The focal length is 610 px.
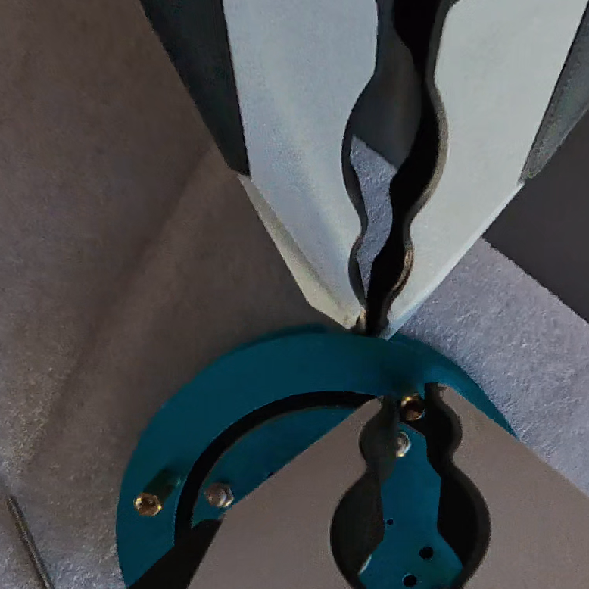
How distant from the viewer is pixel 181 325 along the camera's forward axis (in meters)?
0.191

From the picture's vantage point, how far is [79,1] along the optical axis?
0.191 metres

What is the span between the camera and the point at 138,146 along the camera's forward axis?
191 millimetres

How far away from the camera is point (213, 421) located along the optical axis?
0.168 metres

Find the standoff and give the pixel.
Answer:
[411, 406]

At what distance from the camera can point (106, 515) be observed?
0.640 feet

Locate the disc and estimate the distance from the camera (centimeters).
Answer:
(241, 387), 16.7 centimeters

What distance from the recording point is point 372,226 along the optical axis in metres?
0.185

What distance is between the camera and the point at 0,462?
197 millimetres

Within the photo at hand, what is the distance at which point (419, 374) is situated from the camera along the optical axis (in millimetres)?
161
